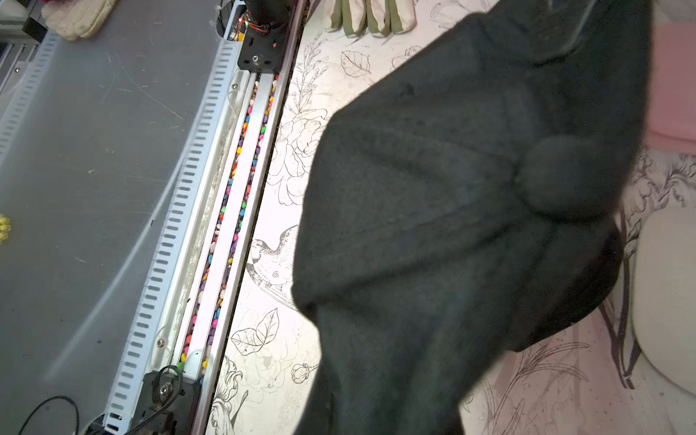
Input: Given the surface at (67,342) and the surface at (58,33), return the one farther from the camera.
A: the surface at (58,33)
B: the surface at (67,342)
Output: A: the surface at (58,33)
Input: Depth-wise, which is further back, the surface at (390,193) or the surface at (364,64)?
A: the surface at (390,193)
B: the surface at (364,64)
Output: B: the surface at (364,64)
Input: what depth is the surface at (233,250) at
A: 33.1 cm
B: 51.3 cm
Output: A: 33.1 cm
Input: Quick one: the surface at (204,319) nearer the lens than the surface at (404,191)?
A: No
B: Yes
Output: A: No
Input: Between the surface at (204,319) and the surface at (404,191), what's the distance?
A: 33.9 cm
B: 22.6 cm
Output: A: 33.9 cm
